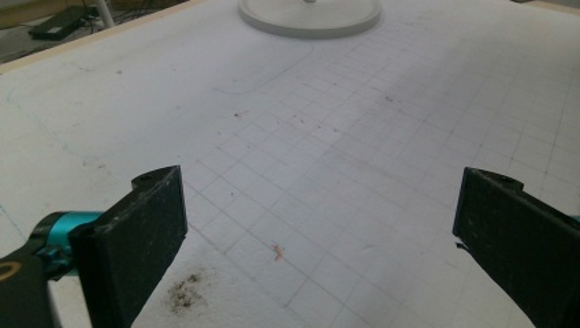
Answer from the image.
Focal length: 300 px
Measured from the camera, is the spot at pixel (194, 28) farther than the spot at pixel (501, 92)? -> yep
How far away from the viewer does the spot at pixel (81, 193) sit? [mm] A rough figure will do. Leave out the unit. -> 207
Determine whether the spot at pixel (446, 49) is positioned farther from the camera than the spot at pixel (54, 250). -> yep
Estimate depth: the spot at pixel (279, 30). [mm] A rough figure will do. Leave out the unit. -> 376
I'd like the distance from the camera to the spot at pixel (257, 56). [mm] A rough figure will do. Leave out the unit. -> 341
